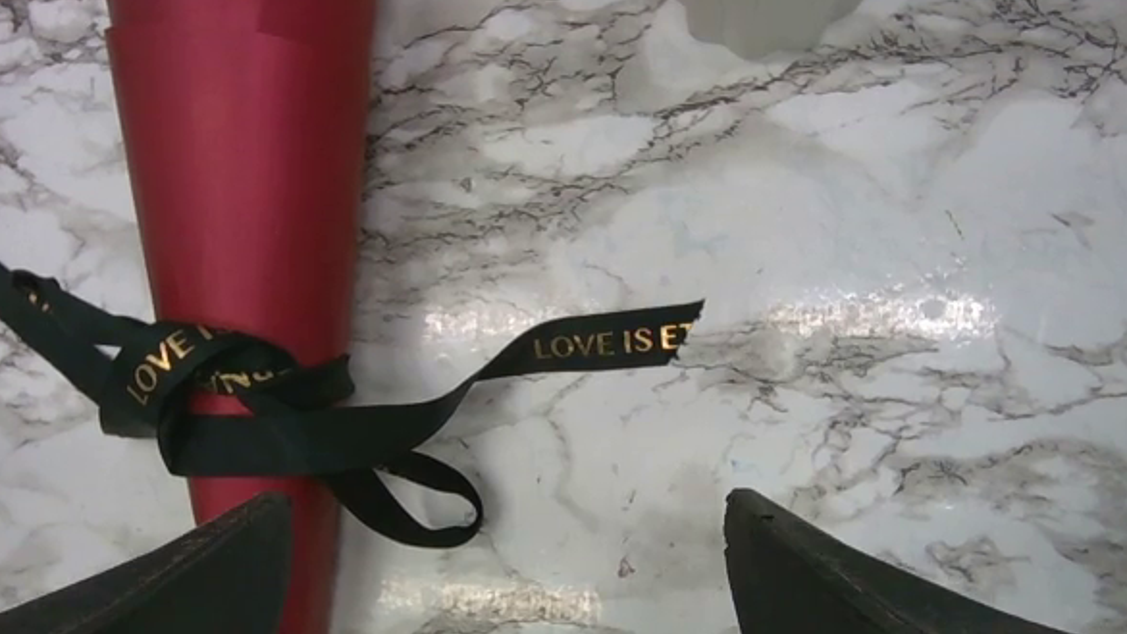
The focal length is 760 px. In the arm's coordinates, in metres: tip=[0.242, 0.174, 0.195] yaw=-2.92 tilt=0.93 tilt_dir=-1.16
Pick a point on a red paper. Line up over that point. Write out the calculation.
Red paper: at (241, 41)
Going straight down, the gripper lands at: (626, 469)
Error right in the picture ≈ -0.128 m
Error up in the picture ≈ 0.161 m
Picture right, in the arm's axes = (cos(yaw), sin(yaw)) = (cos(-2.92), sin(-2.92)) = (-0.976, -0.220)
Picture up, in the arm's axes = (-sin(yaw), cos(yaw)) = (0.220, -0.976)
Move = error right · picture right + error up · picture up = -0.128 · (-0.976, -0.220) + 0.161 · (0.220, -0.976) = (0.160, -0.129) m
New position = tip + move = (0.242, 0.174) + (0.160, -0.129) = (0.402, 0.045) m
Distance to move = √(0.160² + (-0.129)²) = 0.206 m
Lined up before moving (within 0.02 m)? 0.206 ≥ 0.02, so no
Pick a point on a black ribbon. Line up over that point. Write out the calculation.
Black ribbon: at (295, 434)
Going straight down, the gripper lands at: (626, 469)
Error right in the picture ≈ -0.116 m
Error up in the picture ≈ 0.016 m
Picture right, in the arm's axes = (cos(yaw), sin(yaw)) = (cos(-2.92), sin(-2.92)) = (-0.976, -0.220)
Picture up, in the arm's axes = (-sin(yaw), cos(yaw)) = (0.220, -0.976)
Move = error right · picture right + error up · picture up = -0.116 · (-0.976, -0.220) + 0.016 · (0.220, -0.976) = (0.117, 0.010) m
New position = tip + move = (0.242, 0.174) + (0.117, 0.010) = (0.359, 0.184) m
Distance to move = √(0.117² + 0.010²) = 0.117 m
Lined up before moving (within 0.02 m)? 0.117 ≥ 0.02, so no
